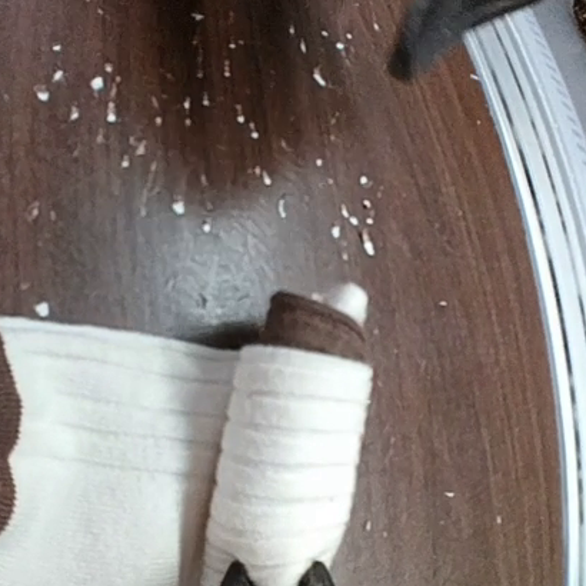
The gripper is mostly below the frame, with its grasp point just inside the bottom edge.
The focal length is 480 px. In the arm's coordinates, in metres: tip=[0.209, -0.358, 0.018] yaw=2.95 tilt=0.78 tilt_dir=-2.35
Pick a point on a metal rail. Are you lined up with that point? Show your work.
Metal rail: pixel (573, 406)
Spot straight below the gripper: (276, 583)
Offset right in the picture ≈ 0.177 m
Offset up in the picture ≈ 0.039 m
Picture right, in the arm's axes = (cos(yaw), sin(yaw)) = (cos(2.95), sin(2.95)) = (-0.982, 0.190)
Picture up, in the arm's axes = (-sin(yaw), cos(yaw)) = (-0.190, -0.982)
Move = offset right × picture right + offset up × picture up = 0.177 × (-0.982, 0.190) + 0.039 × (-0.190, -0.982) = (-0.181, -0.005) m
Target = tip + move = (0.209, -0.358) + (-0.181, -0.005) = (0.028, -0.363) m
Length of the move = √((-0.181)² + (-0.005)²) = 0.181 m
Lined up (within 0.02 m)? 0.181 ≥ 0.02, so no
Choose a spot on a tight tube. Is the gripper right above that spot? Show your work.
Tight tube: pixel (290, 449)
Spot straight below the gripper: (276, 583)
Offset right in the picture ≈ -0.004 m
Offset up in the picture ≈ 0.030 m
Picture right, in the arm's axes = (cos(yaw), sin(yaw)) = (cos(2.95), sin(2.95)) = (-0.982, 0.190)
Picture up, in the arm's axes = (-sin(yaw), cos(yaw)) = (-0.190, -0.982)
Move = offset right × picture right + offset up × picture up = -0.004 × (-0.982, 0.190) + 0.030 × (-0.190, -0.982) = (-0.002, -0.030) m
Target = tip + move = (0.209, -0.358) + (-0.002, -0.030) = (0.207, -0.388) m
Length of the move = √((-0.002)² + (-0.030)²) = 0.030 m
Lined up (within 0.02 m)? 0.030 ≥ 0.02, so no
